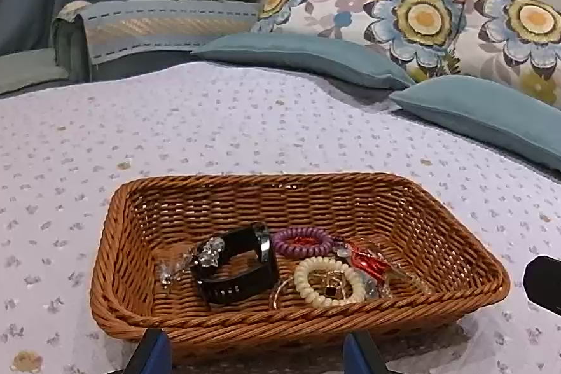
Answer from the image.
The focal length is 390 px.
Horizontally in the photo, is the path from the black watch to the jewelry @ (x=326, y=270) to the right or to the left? Right
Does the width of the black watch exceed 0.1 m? No
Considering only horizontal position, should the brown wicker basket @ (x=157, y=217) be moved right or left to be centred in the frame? Right
